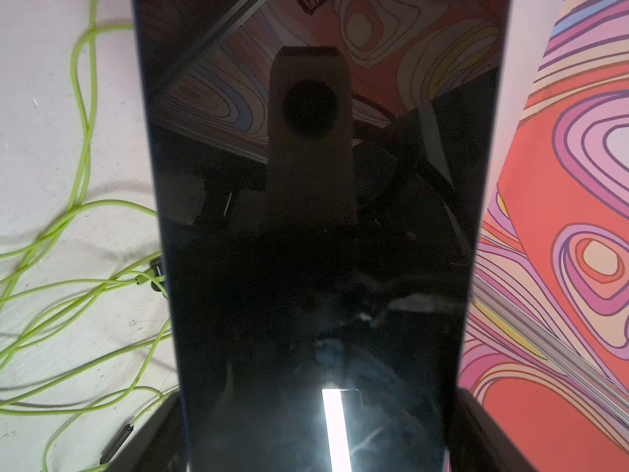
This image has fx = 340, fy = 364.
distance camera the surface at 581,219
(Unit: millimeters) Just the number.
548
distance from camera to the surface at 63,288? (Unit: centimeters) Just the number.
17.5
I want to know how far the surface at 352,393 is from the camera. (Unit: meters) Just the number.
0.091
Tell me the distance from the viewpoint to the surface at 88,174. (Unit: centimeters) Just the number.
14.6
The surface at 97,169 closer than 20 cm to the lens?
Yes.
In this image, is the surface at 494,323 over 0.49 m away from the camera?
Yes.
